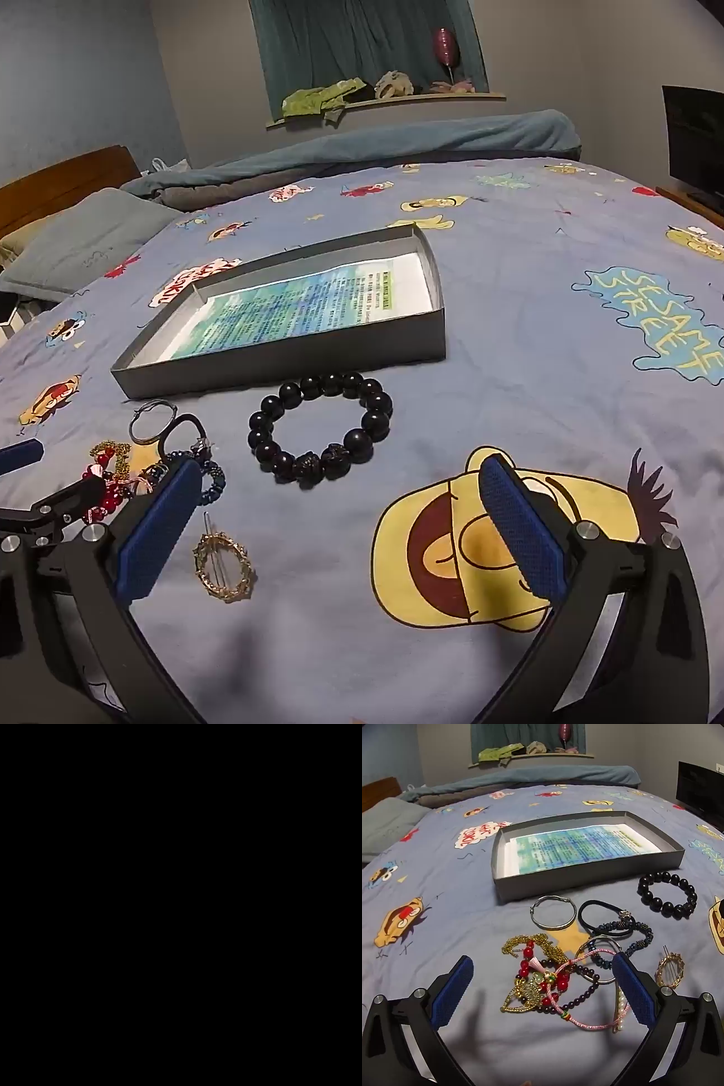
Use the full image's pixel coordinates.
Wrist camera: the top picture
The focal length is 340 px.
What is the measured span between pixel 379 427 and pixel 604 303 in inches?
8.62

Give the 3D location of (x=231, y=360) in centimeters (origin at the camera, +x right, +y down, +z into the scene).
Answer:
(-9.2, -0.1, 23.2)

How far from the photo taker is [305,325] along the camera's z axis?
0.985ft

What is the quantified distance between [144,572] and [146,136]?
243.3 cm

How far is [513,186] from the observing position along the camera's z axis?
588 millimetres

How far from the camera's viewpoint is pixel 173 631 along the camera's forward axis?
118 mm

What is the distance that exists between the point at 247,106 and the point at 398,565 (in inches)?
102.14

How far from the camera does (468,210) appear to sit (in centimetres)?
49.1

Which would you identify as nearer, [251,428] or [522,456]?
[522,456]

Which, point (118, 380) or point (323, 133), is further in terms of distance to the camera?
point (323, 133)

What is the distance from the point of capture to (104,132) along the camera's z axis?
1.155 m

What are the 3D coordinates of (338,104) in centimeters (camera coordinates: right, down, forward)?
(-12.0, -164.8, 173.8)

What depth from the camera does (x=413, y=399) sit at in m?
0.194

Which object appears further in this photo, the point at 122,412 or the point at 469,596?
the point at 122,412

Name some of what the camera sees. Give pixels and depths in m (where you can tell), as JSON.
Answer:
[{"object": "grey box", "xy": [284, 363], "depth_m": 0.231}, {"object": "black bracelet", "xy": [320, 429]}, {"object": "gold clip", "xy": [222, 566], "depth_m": 0.147}]

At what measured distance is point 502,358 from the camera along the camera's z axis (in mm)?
213

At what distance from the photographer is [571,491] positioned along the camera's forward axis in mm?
132

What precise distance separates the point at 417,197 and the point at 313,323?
17.76 inches
